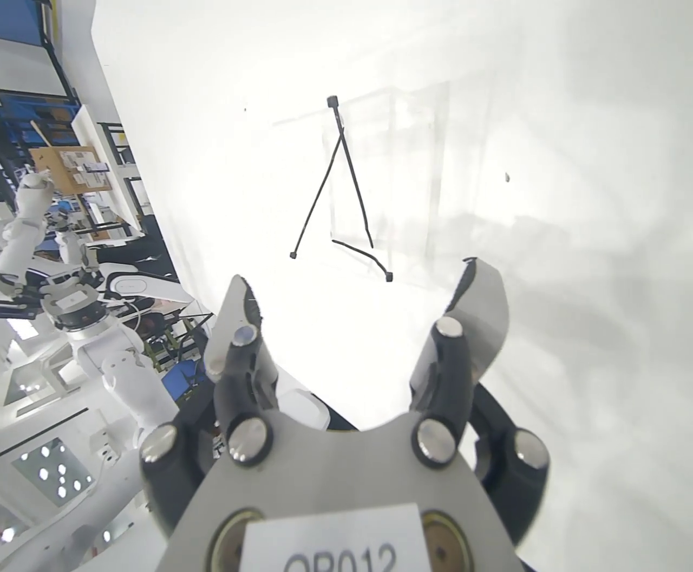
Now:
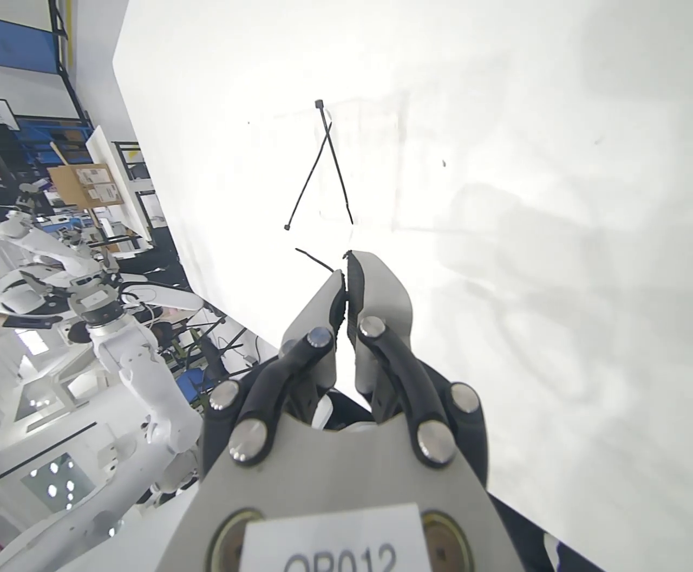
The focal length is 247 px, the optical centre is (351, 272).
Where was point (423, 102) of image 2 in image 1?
[479, 107]
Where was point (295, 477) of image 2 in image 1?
on the gripper
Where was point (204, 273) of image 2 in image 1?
[195, 273]
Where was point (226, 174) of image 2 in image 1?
[218, 172]
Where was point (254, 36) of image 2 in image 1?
[252, 7]
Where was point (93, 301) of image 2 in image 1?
[70, 303]
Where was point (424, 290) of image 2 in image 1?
hidden
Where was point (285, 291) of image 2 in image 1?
[283, 308]
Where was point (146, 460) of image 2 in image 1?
[132, 468]
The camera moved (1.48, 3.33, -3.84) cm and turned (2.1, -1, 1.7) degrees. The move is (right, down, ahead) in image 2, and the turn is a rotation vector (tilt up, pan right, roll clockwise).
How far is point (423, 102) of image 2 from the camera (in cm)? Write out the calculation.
In image 1: (479, 107)
Lens distortion: small
Without the rotation = (479, 107) rotated by (-2.1, 1, -1.7) degrees = (477, 115)
Shift in x = 477 - 423 = 54 px
Pixels from centre = 477 - 351 = 126 px
Depth = (focal length * move right - pixels from centre * move ahead) / shift = (247 * 1.48 - 126 * (-3.84)) / 54 = (365.56 - (-483.84)) / 54 = 849.4 / 54 = 15.7 cm
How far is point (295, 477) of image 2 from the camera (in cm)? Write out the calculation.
In image 1: it moves with the camera, so can't triangulate
Estimated depth ≈ 5.2 cm
